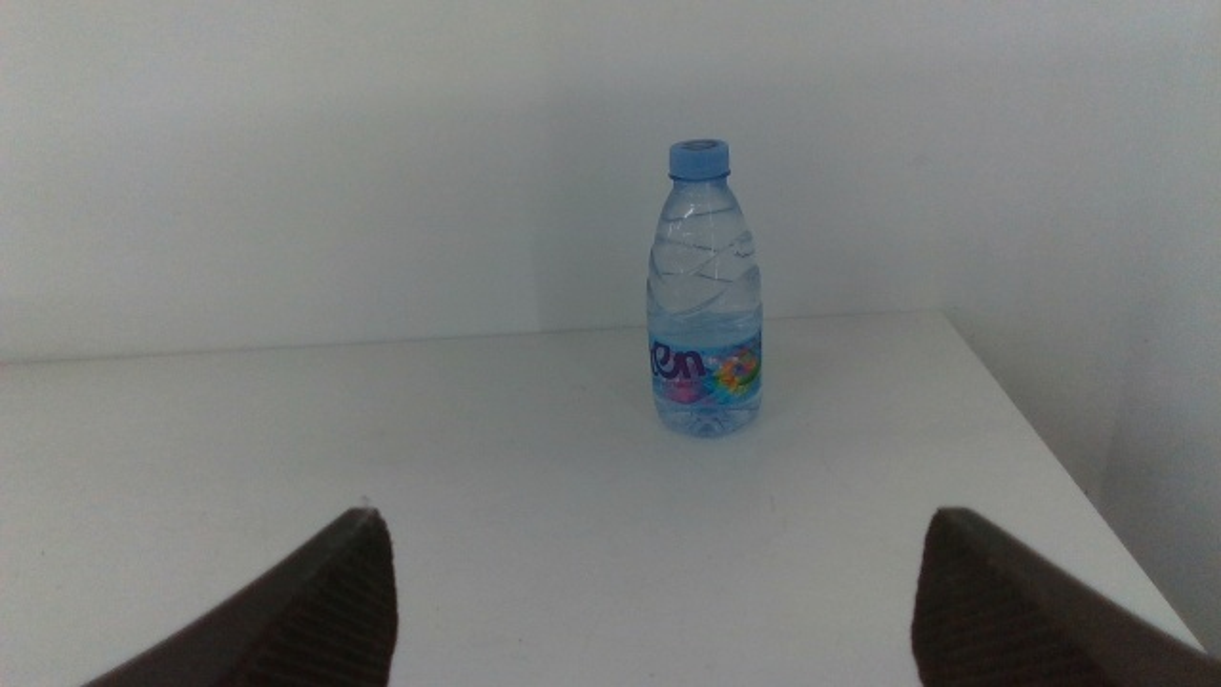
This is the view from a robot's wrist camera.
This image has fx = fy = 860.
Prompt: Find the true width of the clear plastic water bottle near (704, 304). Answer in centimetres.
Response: about 6.2 cm

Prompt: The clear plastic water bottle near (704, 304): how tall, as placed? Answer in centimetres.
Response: about 16.5 cm

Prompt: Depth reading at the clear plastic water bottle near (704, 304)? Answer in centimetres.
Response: about 46.7 cm

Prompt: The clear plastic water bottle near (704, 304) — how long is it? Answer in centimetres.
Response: about 16.6 cm

